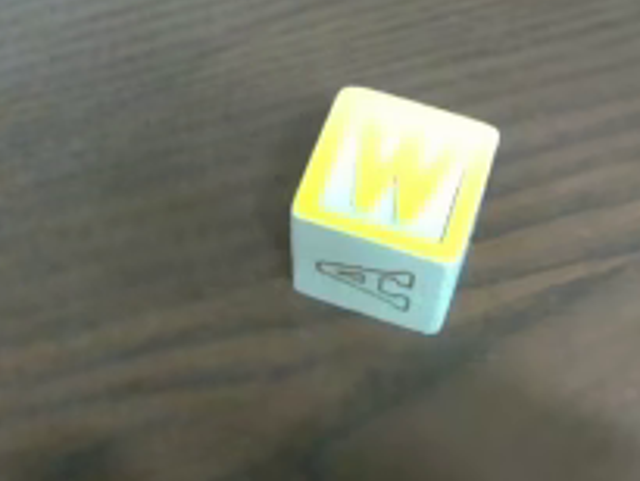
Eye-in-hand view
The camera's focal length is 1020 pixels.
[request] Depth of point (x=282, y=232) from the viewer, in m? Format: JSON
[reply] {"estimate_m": 0.207}
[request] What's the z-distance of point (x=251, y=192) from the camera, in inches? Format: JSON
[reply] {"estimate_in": 8.3}
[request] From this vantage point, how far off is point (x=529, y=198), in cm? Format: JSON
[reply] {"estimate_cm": 21.1}
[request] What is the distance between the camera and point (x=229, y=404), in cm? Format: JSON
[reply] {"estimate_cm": 18.9}
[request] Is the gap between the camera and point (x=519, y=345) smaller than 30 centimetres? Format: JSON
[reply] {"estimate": true}
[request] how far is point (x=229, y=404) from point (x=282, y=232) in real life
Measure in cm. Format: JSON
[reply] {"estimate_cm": 3.8}
